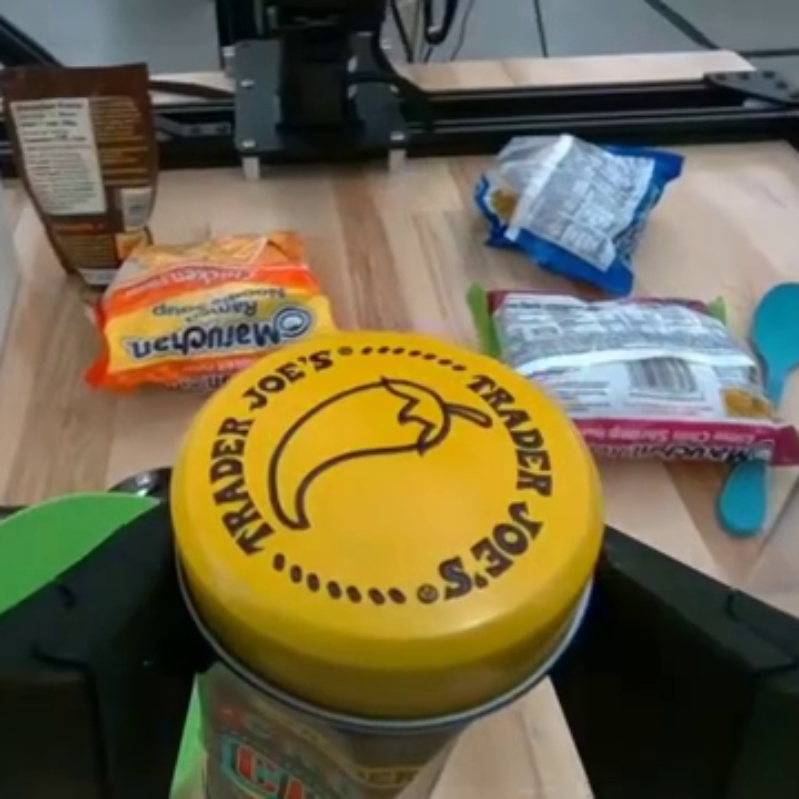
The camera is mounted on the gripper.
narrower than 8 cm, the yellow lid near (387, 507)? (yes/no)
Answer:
Yes.
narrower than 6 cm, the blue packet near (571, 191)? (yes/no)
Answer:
No.
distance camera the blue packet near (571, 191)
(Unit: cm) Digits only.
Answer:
41.5
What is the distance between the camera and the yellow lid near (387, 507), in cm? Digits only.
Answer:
7.5
